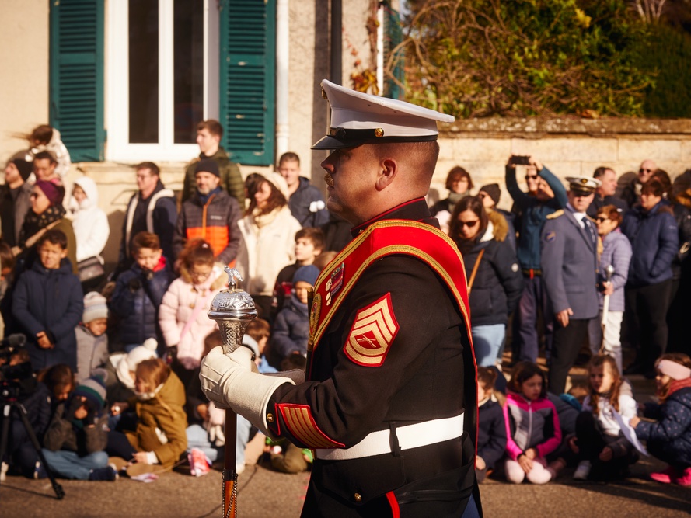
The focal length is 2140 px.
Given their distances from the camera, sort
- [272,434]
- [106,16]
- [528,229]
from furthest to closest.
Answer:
[106,16]
[528,229]
[272,434]

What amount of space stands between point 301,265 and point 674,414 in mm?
3649

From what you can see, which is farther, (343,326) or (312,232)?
(312,232)

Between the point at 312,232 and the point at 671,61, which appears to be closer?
the point at 312,232

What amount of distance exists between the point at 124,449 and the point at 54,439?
21.6 inches

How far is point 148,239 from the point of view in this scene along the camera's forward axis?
16.6m

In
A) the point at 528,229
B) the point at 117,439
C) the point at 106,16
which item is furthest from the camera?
the point at 106,16

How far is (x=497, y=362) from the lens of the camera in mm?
16094

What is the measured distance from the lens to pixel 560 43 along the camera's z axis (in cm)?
2509

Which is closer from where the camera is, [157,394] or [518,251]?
[157,394]

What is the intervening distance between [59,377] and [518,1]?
1219cm

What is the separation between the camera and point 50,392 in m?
14.4

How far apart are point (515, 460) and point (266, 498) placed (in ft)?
5.80

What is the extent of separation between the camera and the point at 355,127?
5.93m

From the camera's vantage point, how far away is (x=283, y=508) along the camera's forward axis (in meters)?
12.5

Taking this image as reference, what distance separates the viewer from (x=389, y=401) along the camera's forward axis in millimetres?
5668

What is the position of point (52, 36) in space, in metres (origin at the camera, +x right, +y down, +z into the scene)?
(-3.00, -2.28, 21.95)

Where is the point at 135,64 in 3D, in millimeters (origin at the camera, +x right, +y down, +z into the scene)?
(-2202, -2047, 22484)

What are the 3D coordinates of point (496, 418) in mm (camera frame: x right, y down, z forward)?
(965, 1025, 13711)

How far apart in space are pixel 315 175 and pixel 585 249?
5.42 m

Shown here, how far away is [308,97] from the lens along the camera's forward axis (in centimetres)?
2187

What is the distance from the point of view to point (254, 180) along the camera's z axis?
57.8 feet

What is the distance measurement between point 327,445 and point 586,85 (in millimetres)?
20153
